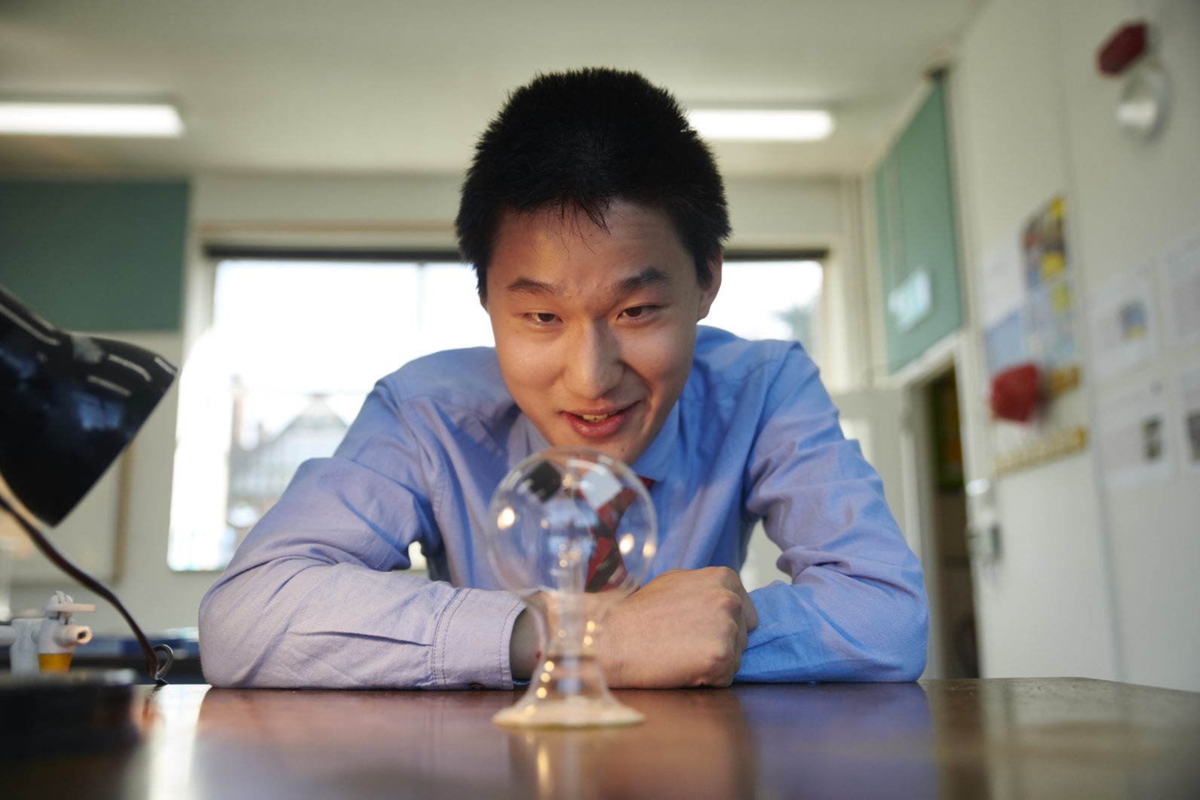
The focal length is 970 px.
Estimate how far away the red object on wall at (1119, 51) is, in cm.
249.2
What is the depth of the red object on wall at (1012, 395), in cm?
314.3
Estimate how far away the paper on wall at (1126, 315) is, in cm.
264.6
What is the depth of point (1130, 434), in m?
2.600
